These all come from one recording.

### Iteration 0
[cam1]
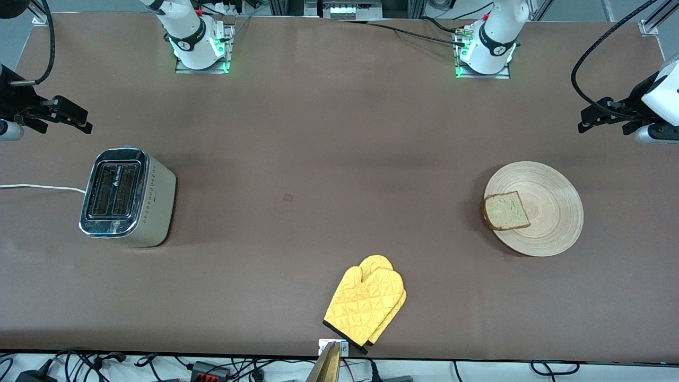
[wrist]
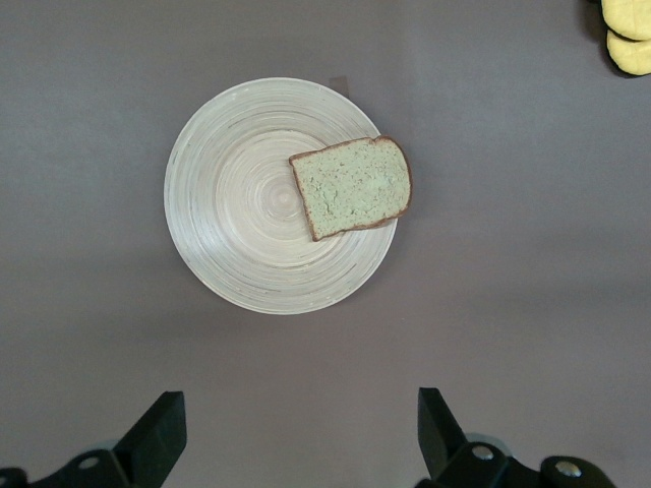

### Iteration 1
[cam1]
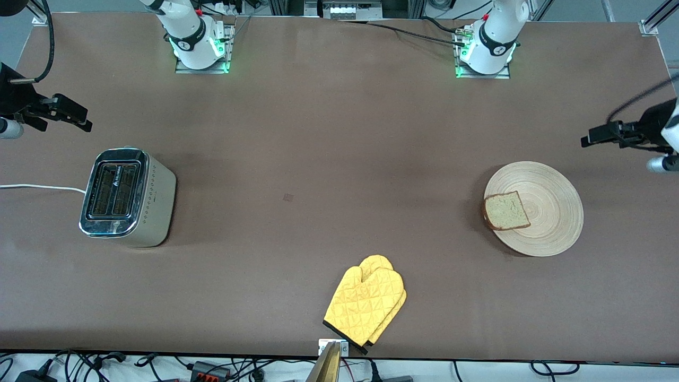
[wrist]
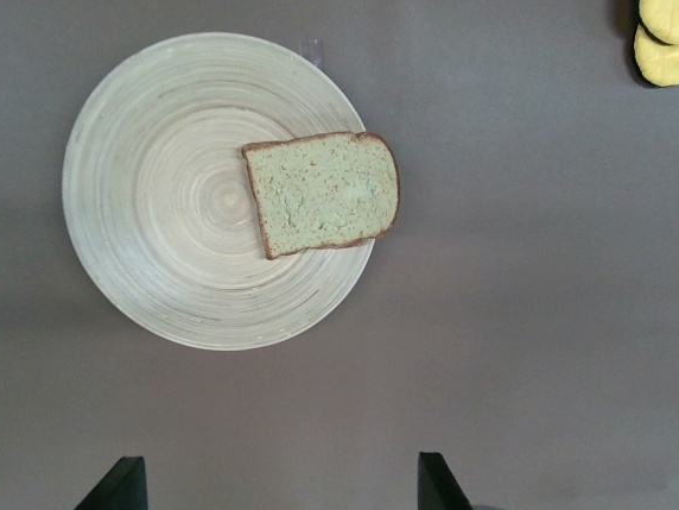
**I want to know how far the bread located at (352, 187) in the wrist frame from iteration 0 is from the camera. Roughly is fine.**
Approximately 50 centimetres.

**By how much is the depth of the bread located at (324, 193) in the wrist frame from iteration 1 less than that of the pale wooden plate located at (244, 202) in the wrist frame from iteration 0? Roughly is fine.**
8 centimetres.

